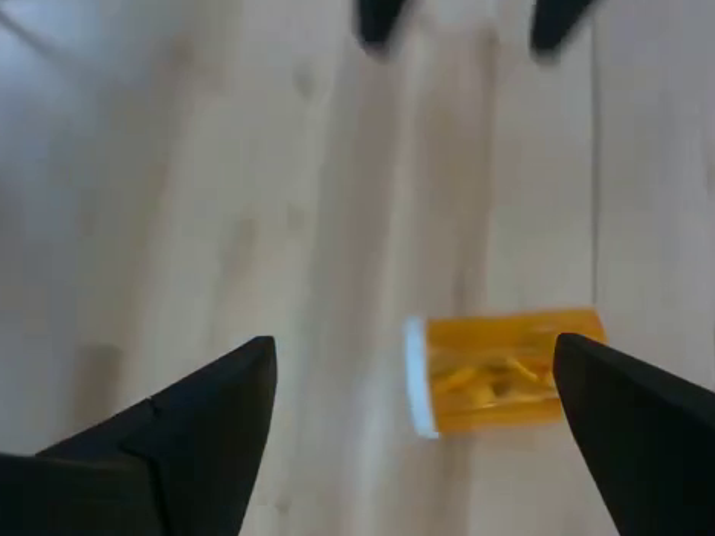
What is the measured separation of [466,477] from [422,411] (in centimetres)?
3.0

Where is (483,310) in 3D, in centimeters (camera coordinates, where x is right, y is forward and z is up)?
(5.3, 20.7, -1.8)

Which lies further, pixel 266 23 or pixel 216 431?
pixel 266 23

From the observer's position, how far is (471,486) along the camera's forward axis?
0.626 feet

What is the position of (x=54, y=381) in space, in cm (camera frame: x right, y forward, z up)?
(-15.8, 25.9, -5.9)

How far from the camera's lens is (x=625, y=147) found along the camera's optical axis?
0.21 meters

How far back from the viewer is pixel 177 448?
6.4 cm

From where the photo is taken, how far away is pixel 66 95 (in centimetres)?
31.4

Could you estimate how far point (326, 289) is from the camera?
23.0cm

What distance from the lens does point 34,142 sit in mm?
310

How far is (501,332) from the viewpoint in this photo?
19.8cm

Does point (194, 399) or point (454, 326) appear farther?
point (454, 326)

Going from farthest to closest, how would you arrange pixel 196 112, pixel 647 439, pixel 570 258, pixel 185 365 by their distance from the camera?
pixel 196 112, pixel 185 365, pixel 570 258, pixel 647 439

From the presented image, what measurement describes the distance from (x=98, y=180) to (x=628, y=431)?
29.4 centimetres

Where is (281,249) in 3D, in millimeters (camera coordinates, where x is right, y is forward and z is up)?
(-36, 242, 9)

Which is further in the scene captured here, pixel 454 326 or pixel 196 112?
pixel 196 112

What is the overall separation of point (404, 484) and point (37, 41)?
0.36 m

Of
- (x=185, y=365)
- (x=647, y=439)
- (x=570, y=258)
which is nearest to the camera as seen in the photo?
(x=647, y=439)

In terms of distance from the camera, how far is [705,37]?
0.692 feet

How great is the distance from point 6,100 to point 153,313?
0.20 metres

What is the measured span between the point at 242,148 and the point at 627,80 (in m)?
0.19

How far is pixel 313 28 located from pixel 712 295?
231mm

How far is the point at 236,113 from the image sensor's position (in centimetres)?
27.2
